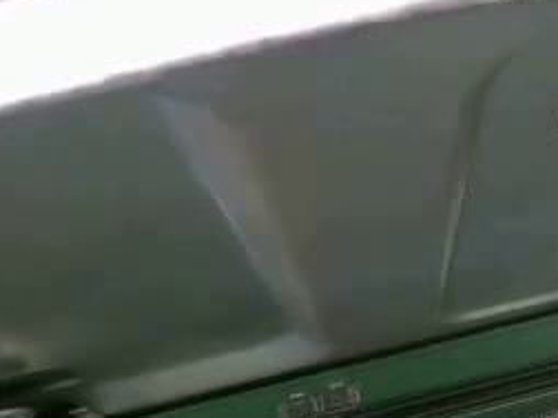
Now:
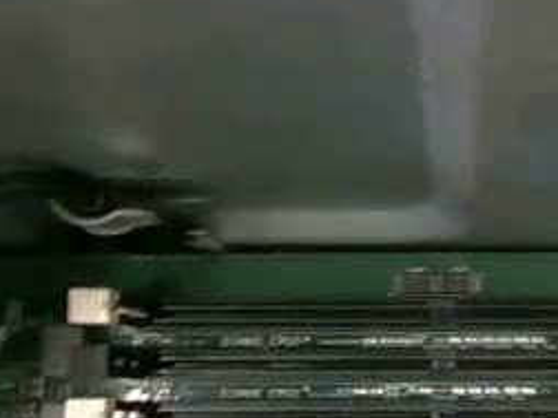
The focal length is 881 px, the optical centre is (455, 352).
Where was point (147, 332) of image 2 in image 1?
out of view
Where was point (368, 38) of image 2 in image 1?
[176, 221]
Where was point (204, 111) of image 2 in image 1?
[47, 311]
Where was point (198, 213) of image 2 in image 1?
[73, 394]
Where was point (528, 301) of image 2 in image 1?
[407, 399]
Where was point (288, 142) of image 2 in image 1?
[137, 317]
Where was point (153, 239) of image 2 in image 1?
out of view
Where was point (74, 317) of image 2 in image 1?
out of view
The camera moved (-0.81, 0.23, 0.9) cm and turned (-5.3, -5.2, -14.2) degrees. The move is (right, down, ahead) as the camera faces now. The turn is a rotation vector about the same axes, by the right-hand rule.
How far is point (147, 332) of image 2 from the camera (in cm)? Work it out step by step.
Match in image 1: out of view, so can't triangulate
Depth ~ 17.5 cm
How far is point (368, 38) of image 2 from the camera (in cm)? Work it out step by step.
Match in image 1: (176, 221)
Lens distortion: small
Without the rotation = (176, 221) rotated by (5.3, 5.2, 14.2) degrees = (306, 86)
Disparity in x = 306 - 368 = -62 px
Pixels from centre = 306 - 455 = -149 px
Depth = (focal length * move right - pixels from centre * move ahead) / disparity = (881 * (-0.81) - (-149) * 0.9) / (-62) = (-713.61 - (-134.1)) / (-62) = -579.51 / (-62) = 9.3 cm
